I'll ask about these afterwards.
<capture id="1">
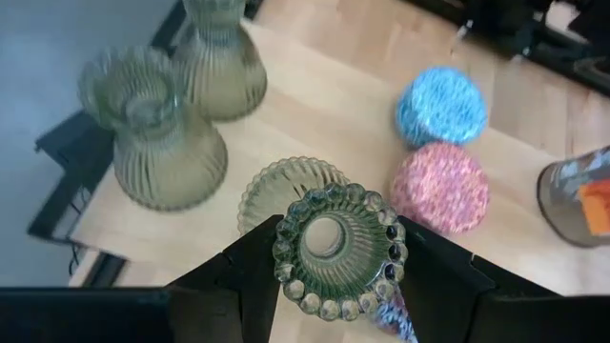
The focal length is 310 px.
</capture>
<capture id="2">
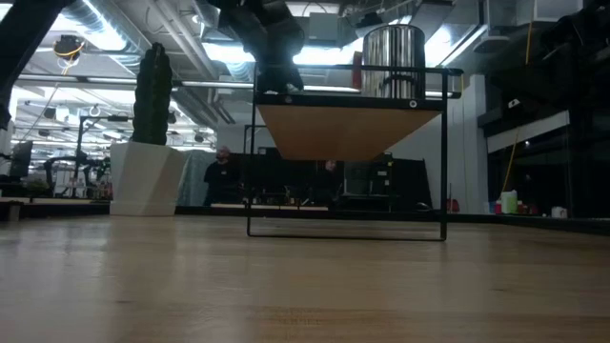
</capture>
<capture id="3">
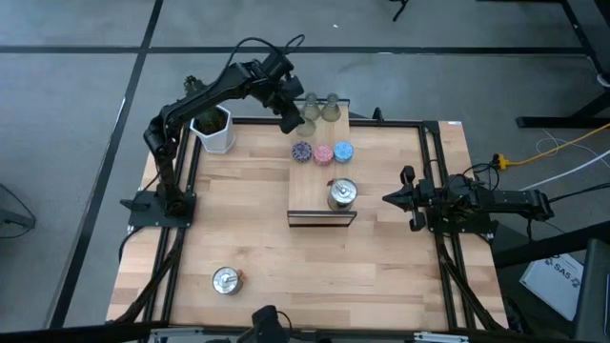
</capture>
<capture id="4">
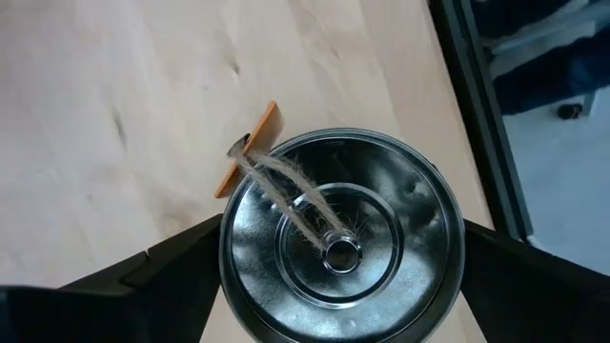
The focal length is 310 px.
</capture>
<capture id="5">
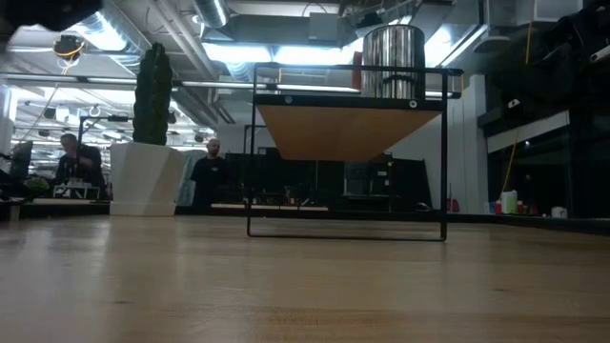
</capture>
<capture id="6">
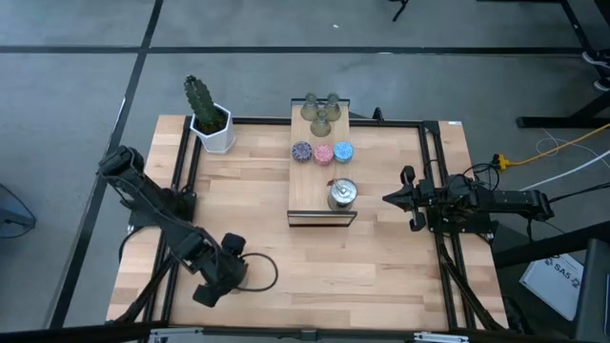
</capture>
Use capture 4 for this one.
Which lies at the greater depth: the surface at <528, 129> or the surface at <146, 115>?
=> surface at <528, 129>
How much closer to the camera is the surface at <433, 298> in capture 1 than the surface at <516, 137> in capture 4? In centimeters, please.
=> 104.3
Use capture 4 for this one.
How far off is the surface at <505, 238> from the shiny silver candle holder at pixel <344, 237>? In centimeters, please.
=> 4.5
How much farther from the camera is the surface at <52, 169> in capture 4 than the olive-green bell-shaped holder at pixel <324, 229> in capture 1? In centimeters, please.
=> 11.5
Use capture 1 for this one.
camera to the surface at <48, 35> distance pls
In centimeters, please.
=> 116.6
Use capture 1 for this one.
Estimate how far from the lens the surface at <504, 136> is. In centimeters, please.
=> 27.6
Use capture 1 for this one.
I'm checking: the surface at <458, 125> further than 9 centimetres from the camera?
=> Yes
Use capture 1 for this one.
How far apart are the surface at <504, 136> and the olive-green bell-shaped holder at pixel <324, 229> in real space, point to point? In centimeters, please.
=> 25.6
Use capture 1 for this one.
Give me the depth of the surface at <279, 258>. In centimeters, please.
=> 8.4
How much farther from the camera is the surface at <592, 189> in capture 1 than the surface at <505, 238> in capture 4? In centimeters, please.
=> 13.1
